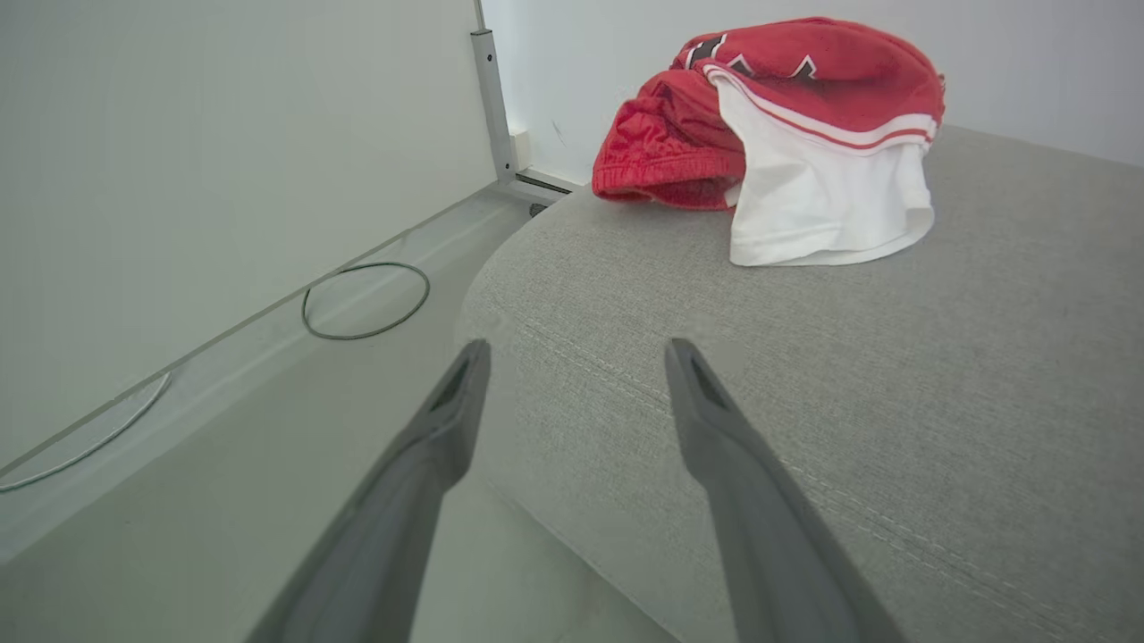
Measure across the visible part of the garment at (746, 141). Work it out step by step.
Real size ≈ 19.5 cm
Opposite edges: (605, 141), (931, 141)
Size in the image = 931 − 605 = 326 px
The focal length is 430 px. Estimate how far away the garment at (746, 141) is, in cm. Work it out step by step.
Distance = focal length × real size / size in the image = 430 × 19.5 / 326 = 25.7 cm
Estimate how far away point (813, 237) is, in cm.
25.3
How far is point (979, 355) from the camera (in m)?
0.206
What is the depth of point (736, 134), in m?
0.247
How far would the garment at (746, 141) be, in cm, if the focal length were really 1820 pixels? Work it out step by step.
Distance = focal length × real size / size in the image = 1820 × 19.5 / 326 = 108.9 cm
